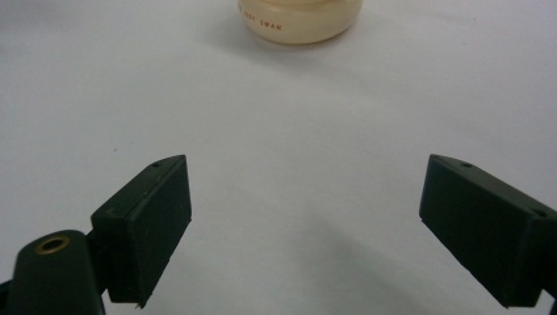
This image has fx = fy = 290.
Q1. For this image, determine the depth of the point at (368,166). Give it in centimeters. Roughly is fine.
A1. 16 cm

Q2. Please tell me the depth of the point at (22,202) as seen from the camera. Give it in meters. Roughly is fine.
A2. 0.16 m

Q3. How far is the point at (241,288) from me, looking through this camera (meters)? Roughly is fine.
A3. 0.13 m

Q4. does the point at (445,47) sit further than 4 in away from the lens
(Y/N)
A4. Y

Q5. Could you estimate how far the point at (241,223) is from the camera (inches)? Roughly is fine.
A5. 6 in

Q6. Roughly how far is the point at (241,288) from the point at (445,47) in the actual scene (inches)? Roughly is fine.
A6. 9 in

